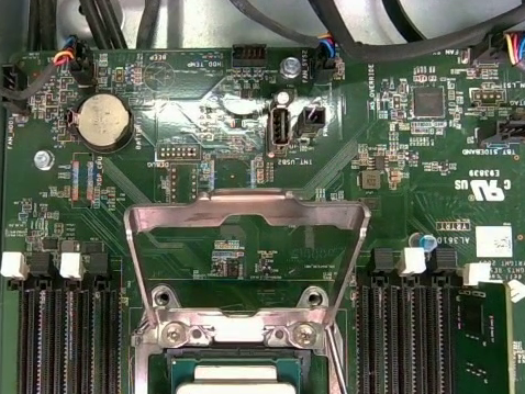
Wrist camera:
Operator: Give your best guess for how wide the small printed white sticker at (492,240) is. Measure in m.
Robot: 0.013 m
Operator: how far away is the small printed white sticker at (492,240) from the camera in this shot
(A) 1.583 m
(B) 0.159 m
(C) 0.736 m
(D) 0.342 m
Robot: (B)
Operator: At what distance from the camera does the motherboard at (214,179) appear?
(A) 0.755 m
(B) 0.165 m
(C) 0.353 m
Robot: (B)
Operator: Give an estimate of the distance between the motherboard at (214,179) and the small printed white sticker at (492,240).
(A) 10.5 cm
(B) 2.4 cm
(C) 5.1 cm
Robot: (A)
